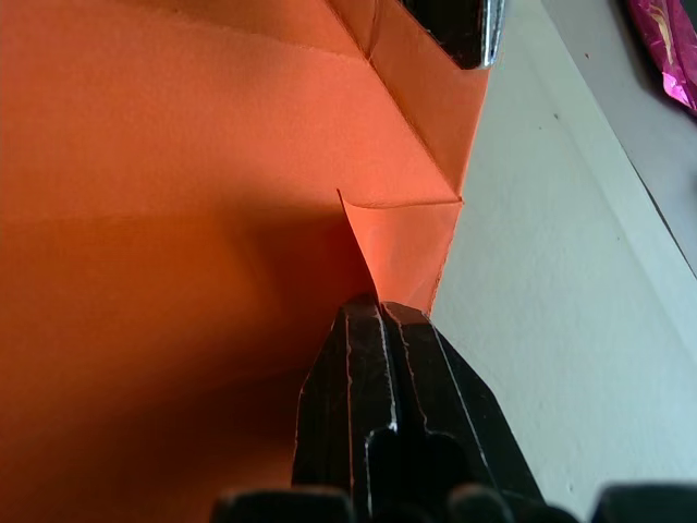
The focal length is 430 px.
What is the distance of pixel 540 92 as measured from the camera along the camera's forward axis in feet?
0.680

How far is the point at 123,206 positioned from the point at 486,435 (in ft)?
0.264

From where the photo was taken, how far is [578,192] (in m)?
0.193

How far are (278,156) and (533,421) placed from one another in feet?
0.349

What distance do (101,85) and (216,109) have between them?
0.98 inches

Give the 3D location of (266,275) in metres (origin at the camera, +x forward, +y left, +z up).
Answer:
(0.097, 0.019, -0.004)

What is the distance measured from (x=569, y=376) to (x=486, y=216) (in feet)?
0.200

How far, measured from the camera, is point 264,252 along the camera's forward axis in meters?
0.099

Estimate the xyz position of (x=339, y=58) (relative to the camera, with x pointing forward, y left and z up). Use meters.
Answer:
(0.133, 0.003, 0.063)

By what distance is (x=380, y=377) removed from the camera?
66 millimetres

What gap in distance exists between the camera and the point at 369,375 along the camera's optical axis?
0.216 feet

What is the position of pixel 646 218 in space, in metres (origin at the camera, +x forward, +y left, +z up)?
(0.221, -0.156, 0.021)

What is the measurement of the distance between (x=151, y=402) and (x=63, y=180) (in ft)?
0.155

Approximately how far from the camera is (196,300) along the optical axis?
8.8 centimetres

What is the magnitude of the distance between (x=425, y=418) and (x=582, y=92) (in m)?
0.236

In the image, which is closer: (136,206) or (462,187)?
(136,206)

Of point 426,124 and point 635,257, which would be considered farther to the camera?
point 635,257

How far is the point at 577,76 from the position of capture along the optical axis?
0.234 metres

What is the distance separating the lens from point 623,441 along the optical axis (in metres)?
0.146

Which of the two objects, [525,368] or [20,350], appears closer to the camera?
[20,350]

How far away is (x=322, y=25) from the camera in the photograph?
0.134 meters

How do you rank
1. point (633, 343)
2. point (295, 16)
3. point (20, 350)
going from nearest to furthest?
point (20, 350)
point (295, 16)
point (633, 343)

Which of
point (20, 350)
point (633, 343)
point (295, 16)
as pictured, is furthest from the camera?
point (633, 343)
